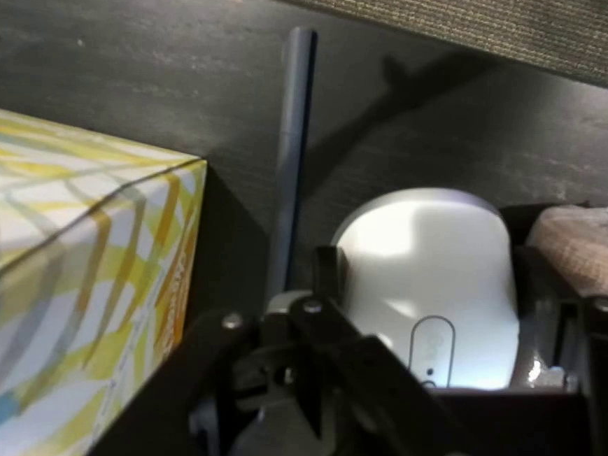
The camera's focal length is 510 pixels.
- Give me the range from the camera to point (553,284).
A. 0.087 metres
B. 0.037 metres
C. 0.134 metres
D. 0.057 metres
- C
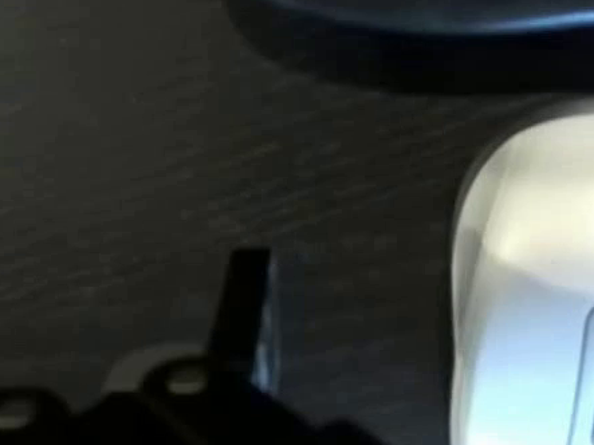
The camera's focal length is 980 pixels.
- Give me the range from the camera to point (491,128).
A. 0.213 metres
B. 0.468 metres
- A
